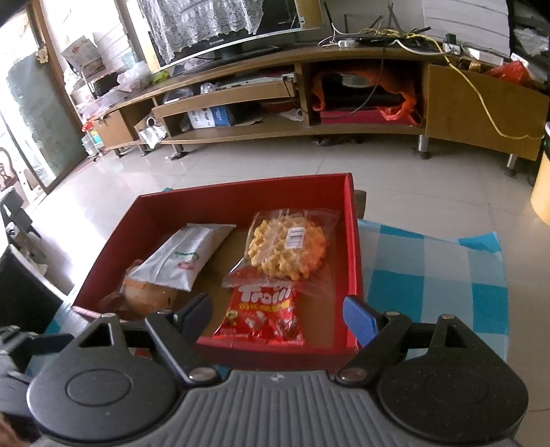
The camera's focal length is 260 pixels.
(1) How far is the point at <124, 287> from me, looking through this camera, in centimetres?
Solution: about 24.0 centimetres
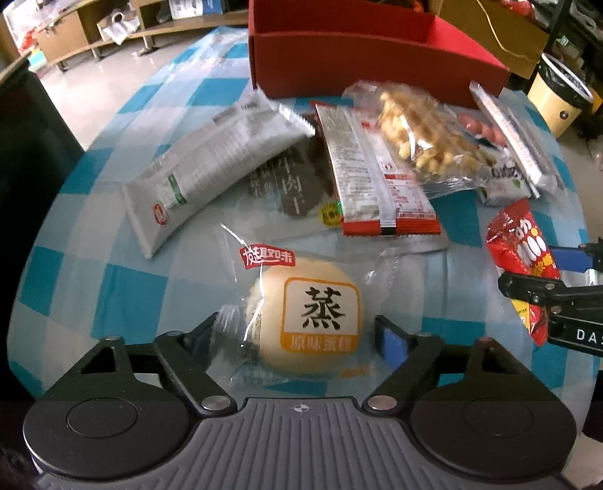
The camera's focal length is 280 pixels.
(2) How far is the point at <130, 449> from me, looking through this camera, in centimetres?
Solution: about 3.8 centimetres
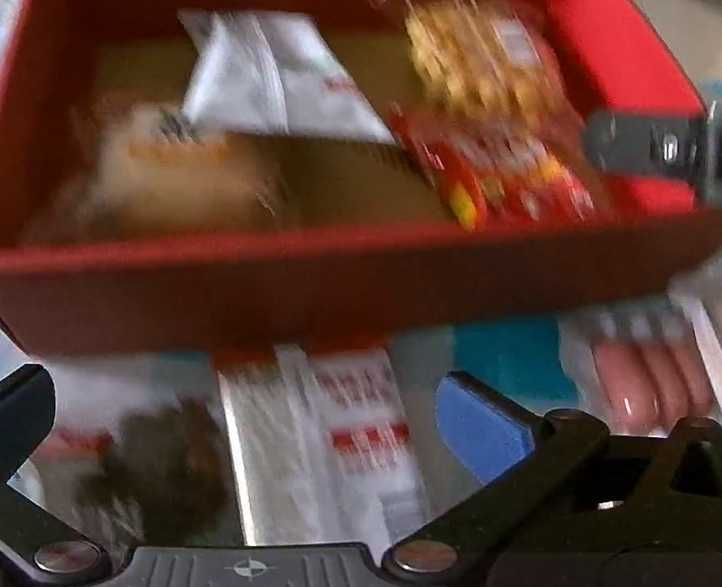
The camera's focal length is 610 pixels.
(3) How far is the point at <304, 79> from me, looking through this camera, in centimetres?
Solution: about 21.3 centimetres
